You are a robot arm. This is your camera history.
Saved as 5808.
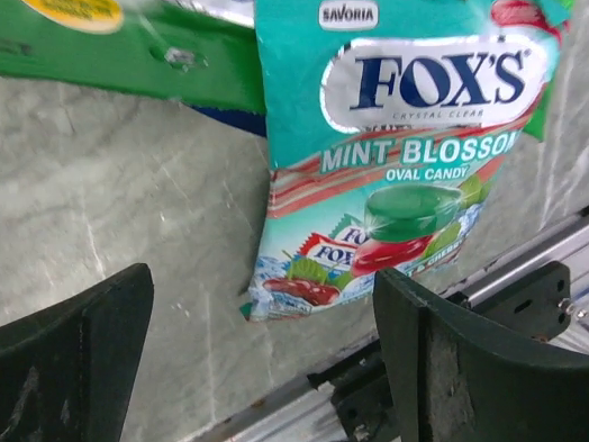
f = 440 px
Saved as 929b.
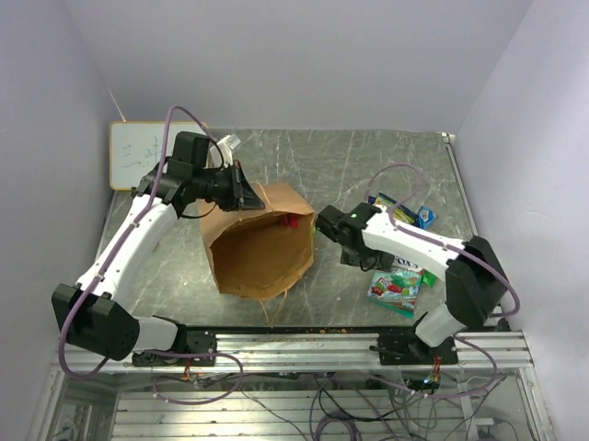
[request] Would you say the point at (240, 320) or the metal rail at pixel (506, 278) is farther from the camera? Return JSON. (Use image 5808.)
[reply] {"value": "metal rail at pixel (506, 278)"}
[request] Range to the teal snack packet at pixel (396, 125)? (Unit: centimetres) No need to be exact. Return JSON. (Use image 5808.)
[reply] {"value_cm": 17}
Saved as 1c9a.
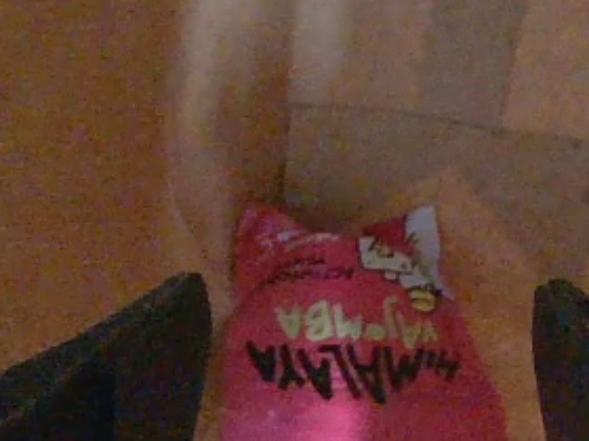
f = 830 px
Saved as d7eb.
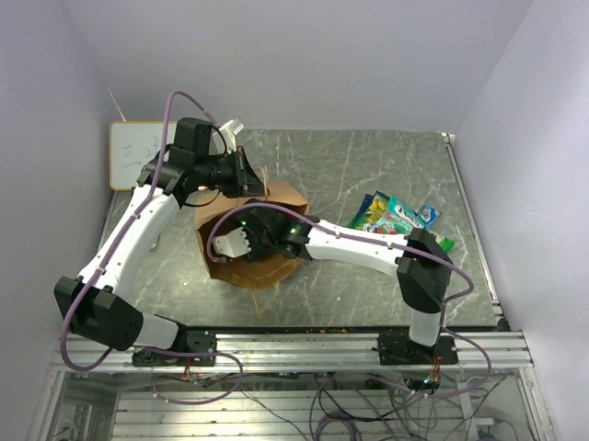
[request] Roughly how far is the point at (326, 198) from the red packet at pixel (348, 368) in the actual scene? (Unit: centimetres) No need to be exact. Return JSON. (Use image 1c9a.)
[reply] {"value_cm": 8}
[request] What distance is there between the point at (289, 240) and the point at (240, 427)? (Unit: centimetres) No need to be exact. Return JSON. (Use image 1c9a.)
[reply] {"value_cm": 7}
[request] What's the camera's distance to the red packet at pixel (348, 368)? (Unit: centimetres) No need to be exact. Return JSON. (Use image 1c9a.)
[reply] {"value_cm": 25}
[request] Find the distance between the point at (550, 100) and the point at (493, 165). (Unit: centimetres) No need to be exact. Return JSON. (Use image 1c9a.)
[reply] {"value_cm": 3}
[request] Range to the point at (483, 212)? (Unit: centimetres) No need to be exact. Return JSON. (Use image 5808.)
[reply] {"value_cm": 29}
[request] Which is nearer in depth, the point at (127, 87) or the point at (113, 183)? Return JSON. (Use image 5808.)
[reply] {"value": "point at (127, 87)"}
